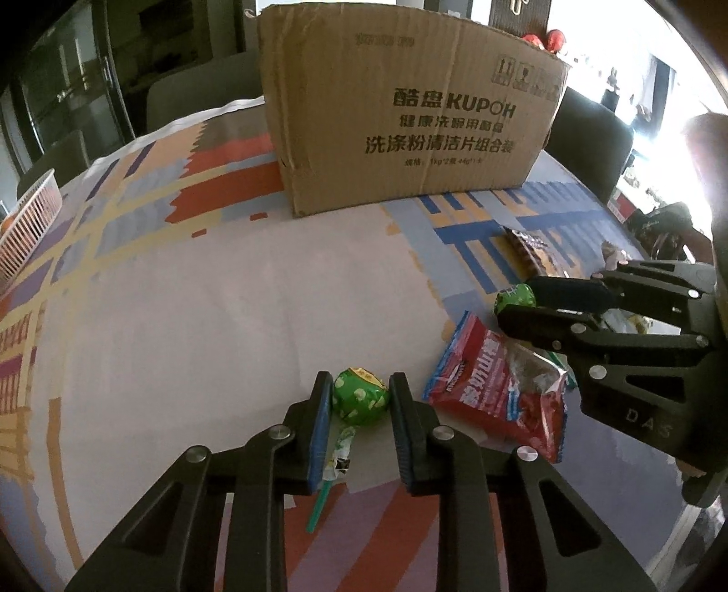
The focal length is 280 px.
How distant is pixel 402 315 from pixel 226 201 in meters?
0.174

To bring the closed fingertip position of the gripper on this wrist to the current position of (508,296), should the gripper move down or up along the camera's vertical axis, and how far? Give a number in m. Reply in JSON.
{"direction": "up", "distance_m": 0.042}

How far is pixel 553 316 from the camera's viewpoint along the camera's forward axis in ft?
0.335

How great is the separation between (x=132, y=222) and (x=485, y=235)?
0.319m

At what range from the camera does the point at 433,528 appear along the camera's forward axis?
9.3 cm

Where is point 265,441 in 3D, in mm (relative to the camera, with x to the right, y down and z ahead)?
(-28, 39, 72)

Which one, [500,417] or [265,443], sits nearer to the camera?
[265,443]

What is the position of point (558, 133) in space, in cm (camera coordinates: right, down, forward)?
(50.1, -44.4, 46.6)

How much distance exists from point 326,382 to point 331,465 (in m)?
0.036

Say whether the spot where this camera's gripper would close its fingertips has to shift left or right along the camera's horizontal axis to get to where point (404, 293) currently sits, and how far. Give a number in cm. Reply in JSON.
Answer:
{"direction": "right", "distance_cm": 2.5}

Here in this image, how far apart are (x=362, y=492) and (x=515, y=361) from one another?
0.094 m

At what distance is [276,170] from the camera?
23.0 centimetres

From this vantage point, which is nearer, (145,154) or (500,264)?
(500,264)

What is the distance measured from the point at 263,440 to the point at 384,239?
145mm

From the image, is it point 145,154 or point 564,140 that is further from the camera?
point 564,140

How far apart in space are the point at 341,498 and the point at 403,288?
11.6 cm

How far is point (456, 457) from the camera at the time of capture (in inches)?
2.57

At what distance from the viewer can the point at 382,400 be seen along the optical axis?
106 mm

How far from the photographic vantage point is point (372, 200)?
7.74 inches

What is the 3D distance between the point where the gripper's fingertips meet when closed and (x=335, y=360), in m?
0.017

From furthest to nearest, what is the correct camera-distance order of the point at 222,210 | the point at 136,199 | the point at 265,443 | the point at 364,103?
the point at 136,199 > the point at 222,210 > the point at 364,103 > the point at 265,443

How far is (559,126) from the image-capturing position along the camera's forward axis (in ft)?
1.491

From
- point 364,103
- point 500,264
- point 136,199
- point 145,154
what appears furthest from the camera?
point 145,154

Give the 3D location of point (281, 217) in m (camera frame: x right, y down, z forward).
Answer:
(-0.057, -0.067, 0.191)

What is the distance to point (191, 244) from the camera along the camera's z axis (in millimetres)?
178

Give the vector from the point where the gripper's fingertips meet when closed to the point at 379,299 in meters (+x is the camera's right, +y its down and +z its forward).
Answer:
(0.011, -0.041, 0.025)

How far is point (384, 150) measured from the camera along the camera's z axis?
159 mm
